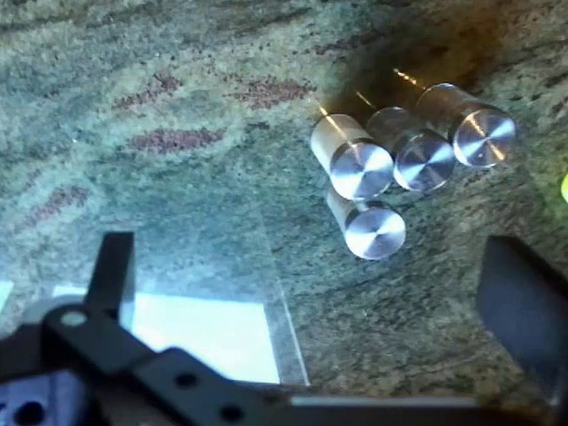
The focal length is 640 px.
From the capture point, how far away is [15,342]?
112 millimetres

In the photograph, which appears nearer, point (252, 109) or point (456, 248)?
point (252, 109)

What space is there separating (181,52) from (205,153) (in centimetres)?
9.1

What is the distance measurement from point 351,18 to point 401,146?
0.122 meters

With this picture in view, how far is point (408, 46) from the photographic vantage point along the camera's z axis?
54.7 cm

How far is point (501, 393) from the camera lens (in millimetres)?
720

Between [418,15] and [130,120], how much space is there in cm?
25.1

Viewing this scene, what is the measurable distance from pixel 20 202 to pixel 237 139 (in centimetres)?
20.2

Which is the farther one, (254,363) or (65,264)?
(254,363)

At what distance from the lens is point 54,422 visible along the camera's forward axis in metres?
0.113

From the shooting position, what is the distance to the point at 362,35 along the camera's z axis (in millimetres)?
537

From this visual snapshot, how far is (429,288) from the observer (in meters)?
0.650

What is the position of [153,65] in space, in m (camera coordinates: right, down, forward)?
(-0.108, -0.123, 0.520)

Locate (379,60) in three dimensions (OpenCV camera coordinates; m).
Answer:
(0.078, -0.127, 0.548)

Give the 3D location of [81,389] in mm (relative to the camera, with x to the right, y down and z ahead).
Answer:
(-33, 29, 103)

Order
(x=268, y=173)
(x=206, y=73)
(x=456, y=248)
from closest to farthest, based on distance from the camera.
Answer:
(x=206, y=73), (x=268, y=173), (x=456, y=248)

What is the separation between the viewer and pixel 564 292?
5.36 inches

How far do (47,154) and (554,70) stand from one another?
17.04 inches

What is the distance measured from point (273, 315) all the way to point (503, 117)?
283mm

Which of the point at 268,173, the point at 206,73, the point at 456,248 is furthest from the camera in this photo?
the point at 456,248

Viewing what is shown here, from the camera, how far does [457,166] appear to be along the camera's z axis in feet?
1.953

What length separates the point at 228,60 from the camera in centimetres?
52.8

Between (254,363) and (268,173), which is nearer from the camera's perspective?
(268,173)
